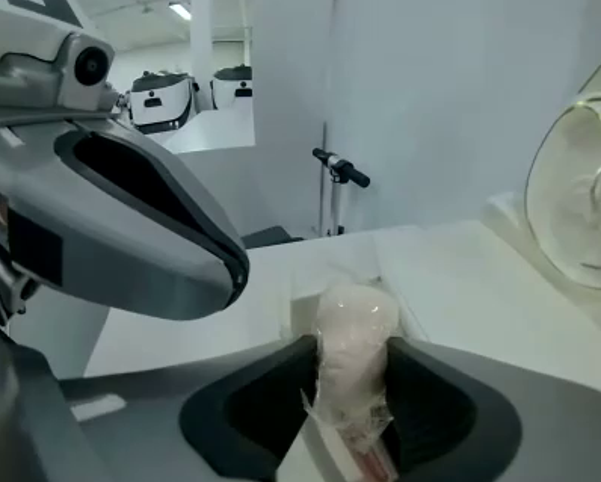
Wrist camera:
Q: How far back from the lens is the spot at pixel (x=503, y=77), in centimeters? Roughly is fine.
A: ~15 centimeters
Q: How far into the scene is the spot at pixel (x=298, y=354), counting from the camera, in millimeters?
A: ~94 millimeters
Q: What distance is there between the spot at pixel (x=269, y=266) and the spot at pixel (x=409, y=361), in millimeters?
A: ~223 millimeters
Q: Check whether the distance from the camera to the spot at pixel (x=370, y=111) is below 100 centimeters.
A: yes
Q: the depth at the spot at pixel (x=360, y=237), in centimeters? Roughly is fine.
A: ~32 centimeters
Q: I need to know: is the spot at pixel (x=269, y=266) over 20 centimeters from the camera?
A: yes
